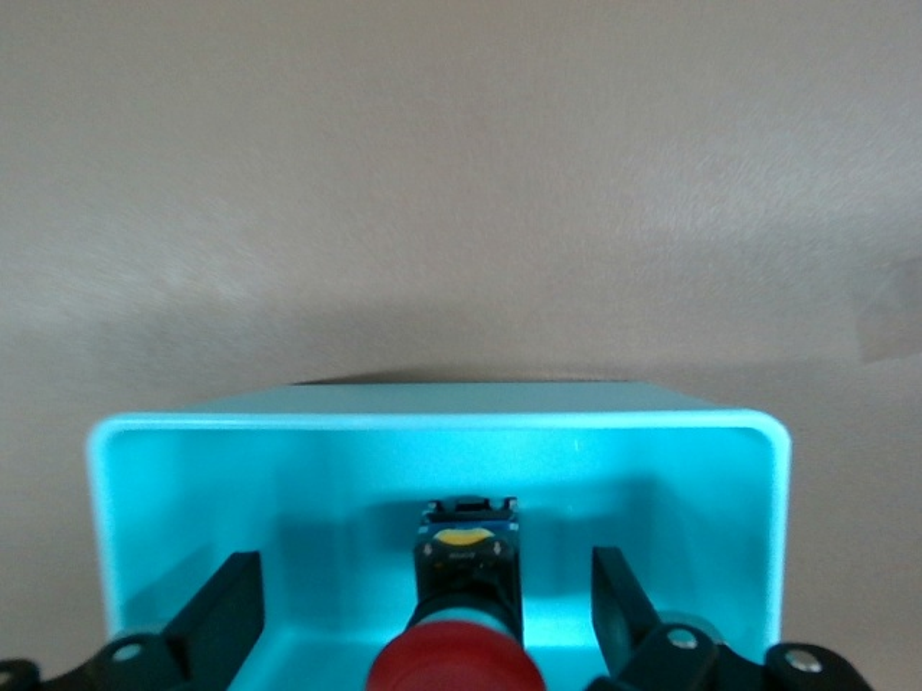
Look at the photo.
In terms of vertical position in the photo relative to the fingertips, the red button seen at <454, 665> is further down.
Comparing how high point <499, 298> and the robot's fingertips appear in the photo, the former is higher.
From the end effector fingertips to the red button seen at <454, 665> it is 0.05 m.
